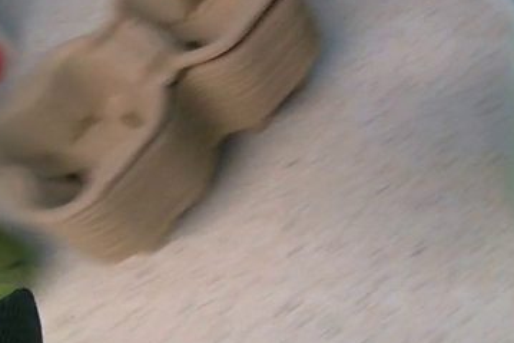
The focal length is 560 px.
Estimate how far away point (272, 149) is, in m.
0.392
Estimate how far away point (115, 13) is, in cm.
34.0
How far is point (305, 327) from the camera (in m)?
0.319
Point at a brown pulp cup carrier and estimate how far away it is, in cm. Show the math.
Pixel: (161, 75)
Endpoints: (86, 34), (220, 151)
Apparent span = √((220 - 86)² + (151 - 34)²) = 178 px
Physical span ≈ 10.7 cm
Distance = focal length · physical span / apparent span = 560 · 10.7 / 178 = 33.7 cm
